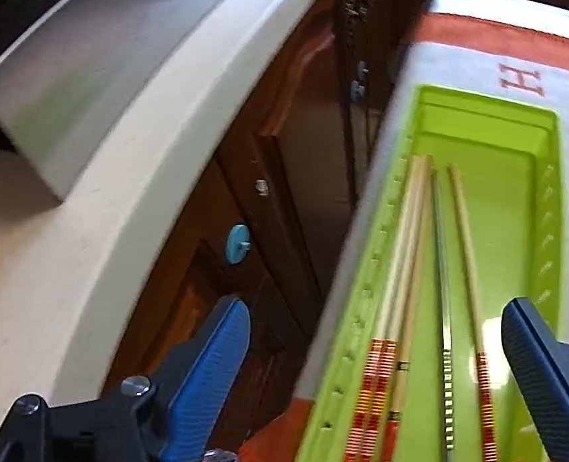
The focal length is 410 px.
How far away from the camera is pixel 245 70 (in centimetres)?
28.7

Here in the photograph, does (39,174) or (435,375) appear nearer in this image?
(39,174)

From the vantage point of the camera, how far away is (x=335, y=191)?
71.8 centimetres

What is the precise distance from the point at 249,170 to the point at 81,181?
0.602ft

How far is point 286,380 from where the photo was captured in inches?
24.91

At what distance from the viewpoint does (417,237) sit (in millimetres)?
272

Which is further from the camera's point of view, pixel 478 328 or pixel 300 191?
pixel 300 191

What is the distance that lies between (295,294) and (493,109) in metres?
0.402

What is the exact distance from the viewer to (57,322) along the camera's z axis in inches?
7.06

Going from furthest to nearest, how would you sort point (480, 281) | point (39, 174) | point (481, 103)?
point (481, 103), point (480, 281), point (39, 174)

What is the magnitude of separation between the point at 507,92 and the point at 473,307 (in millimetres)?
230

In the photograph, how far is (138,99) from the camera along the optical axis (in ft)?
0.854

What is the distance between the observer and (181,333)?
326mm

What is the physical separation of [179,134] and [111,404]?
184mm

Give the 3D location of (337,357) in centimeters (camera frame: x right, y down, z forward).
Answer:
(2.5, 6.4, 20.0)

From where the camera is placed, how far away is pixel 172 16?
27.1 cm

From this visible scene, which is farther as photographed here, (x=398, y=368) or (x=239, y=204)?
(x=239, y=204)

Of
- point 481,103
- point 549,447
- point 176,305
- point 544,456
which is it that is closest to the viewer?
point 549,447

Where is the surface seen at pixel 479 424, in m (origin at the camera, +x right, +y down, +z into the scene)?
(0.106, 0.115, 0.201)

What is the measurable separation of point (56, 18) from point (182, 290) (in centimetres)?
21.7

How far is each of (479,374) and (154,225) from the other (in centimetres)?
20.7

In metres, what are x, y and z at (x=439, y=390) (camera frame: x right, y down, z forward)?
(0.087, 0.096, 0.218)

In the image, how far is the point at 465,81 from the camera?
1.161 feet
